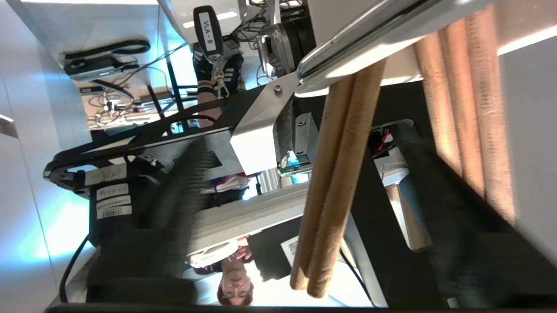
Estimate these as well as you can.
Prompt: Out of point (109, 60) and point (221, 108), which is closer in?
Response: point (221, 108)

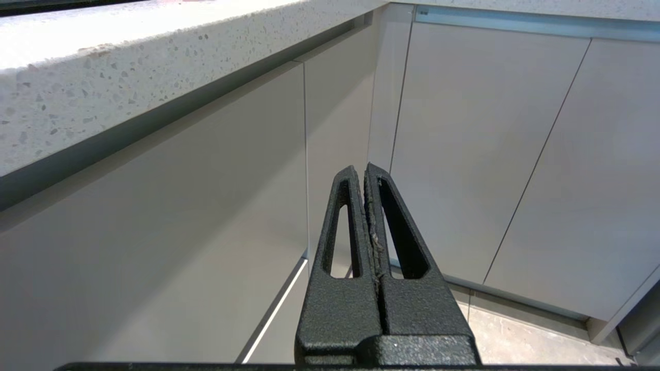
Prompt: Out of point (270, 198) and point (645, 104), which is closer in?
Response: point (270, 198)

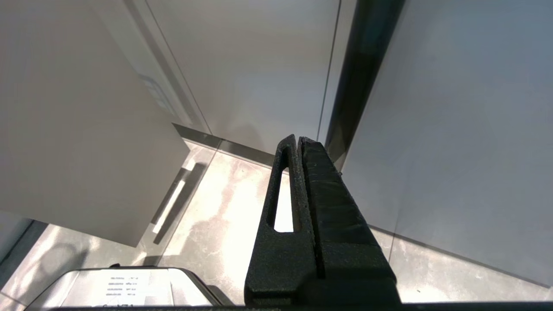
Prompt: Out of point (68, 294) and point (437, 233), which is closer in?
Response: point (68, 294)

